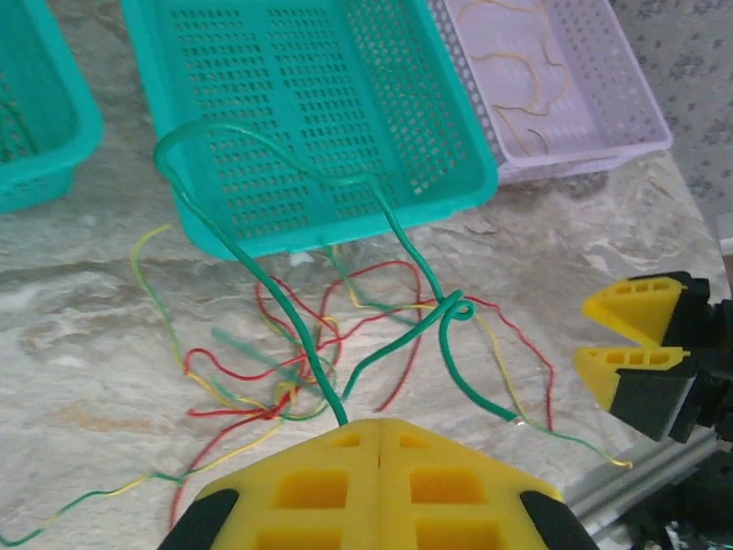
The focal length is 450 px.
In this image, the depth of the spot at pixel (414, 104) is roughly 44.7 cm.
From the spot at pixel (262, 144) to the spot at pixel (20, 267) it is 22.6 cm.
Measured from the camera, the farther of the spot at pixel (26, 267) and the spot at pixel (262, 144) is the spot at pixel (262, 144).
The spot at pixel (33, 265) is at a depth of 34.9 cm.
